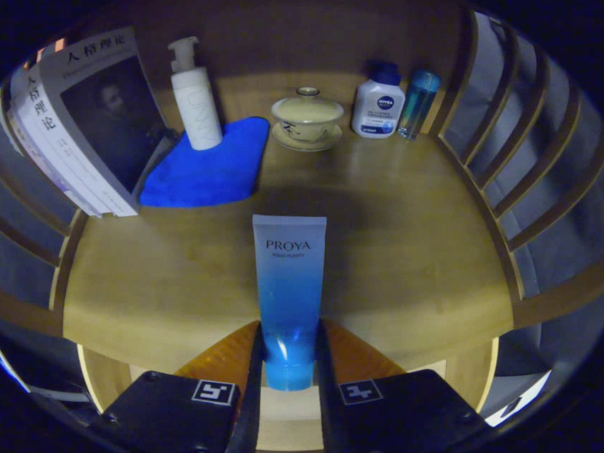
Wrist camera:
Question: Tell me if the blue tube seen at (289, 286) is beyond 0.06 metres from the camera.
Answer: yes

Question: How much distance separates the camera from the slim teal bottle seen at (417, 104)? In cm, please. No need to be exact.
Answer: 23 centimetres

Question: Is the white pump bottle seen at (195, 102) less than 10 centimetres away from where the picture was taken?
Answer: no

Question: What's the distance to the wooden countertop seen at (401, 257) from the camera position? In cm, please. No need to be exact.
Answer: 19 centimetres

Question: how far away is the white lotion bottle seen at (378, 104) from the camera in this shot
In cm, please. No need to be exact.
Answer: 22 centimetres

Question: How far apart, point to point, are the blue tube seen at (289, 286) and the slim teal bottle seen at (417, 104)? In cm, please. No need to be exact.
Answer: 29 centimetres

